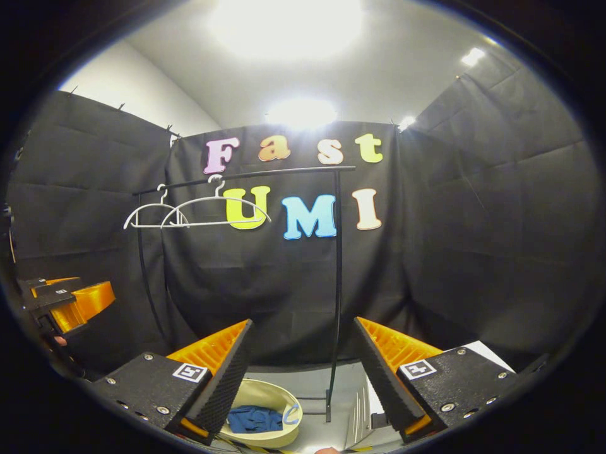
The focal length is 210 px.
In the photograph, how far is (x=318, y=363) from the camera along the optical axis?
3.810 ft

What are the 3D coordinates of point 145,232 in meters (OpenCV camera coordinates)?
(-1.077, 0.034, 1.072)

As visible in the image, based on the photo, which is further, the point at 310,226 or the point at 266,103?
the point at 266,103

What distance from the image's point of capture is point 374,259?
3.986ft

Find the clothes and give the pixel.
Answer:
(252, 418)

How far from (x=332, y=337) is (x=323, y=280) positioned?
0.466m

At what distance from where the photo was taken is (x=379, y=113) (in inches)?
108.90

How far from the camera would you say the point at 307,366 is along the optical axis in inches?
45.09

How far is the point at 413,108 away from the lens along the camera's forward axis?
2380mm

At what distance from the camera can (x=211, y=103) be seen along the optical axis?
2.320 meters

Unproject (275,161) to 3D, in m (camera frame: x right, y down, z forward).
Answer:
(-0.196, -0.532, 1.372)

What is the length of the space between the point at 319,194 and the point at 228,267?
81.5 centimetres

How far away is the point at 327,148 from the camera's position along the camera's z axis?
136.6 cm

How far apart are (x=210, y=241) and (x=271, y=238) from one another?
421mm

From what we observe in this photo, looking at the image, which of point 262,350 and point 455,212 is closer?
point 455,212

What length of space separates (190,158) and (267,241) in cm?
101.1

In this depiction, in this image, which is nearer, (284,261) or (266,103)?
(284,261)

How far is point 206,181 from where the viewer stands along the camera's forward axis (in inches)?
26.40
